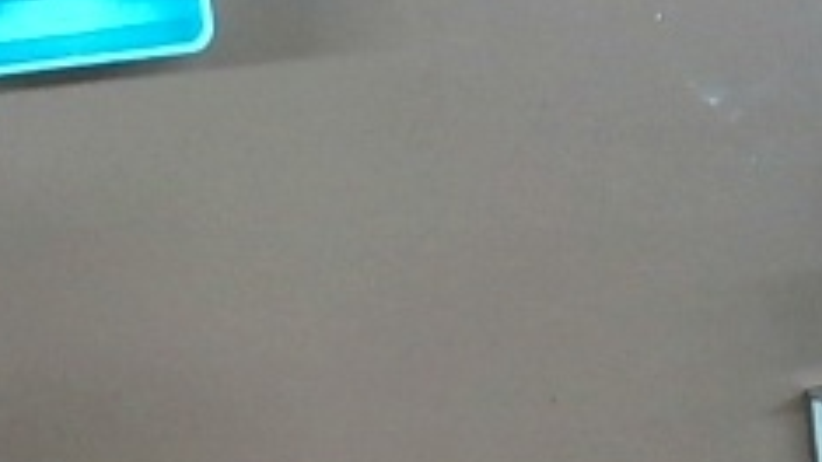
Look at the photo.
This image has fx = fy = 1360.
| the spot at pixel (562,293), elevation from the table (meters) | 0.000 |
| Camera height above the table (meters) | 0.530 |
